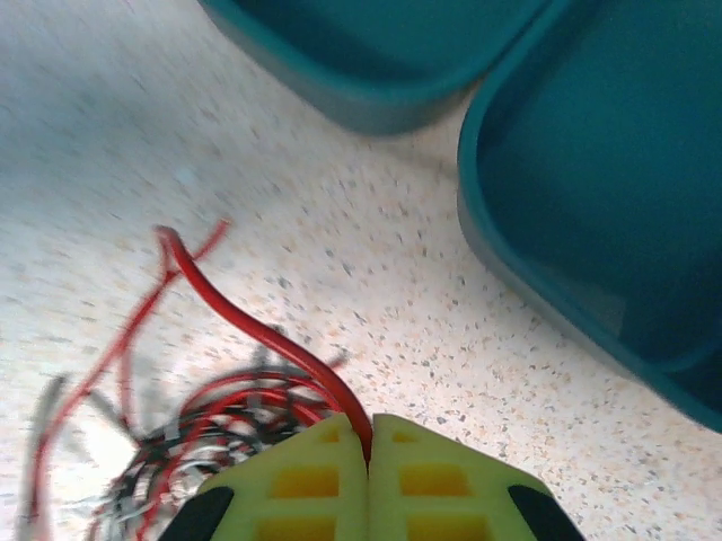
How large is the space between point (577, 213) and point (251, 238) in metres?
0.155

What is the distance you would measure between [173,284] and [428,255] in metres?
0.122

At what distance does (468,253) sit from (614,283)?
68mm

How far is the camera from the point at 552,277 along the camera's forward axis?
204 millimetres

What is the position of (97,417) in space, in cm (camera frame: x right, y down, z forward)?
(-12.3, 6.6, 20.4)

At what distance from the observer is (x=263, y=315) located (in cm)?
20.8

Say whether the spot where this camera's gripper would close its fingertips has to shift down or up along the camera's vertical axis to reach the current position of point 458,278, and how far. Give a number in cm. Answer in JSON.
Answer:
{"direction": "up", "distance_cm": 3.3}

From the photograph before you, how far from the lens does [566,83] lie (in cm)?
21.1

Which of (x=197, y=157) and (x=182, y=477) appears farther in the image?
(x=197, y=157)

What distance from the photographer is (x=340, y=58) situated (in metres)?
0.216

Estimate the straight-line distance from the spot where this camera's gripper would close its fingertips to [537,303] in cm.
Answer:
10.4

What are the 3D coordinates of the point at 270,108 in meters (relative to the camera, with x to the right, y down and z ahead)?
(-0.046, -0.082, 0.218)

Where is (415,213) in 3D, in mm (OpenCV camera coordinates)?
(25, -29, 211)

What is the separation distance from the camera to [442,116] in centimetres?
19.8

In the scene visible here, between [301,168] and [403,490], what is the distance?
0.176 metres

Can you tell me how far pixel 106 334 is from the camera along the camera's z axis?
208 mm

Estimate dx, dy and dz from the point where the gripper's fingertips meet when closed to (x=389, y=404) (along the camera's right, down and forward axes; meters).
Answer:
(0.011, 0.025, 0.110)

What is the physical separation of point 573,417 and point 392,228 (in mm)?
121

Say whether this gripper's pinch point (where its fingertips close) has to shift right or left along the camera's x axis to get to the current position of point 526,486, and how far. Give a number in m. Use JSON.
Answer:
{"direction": "right", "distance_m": 0.022}

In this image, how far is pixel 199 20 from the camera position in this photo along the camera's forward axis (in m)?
0.223

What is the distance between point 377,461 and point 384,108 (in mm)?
128

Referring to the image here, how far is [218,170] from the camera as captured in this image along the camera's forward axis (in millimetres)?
215

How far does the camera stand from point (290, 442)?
0.078m
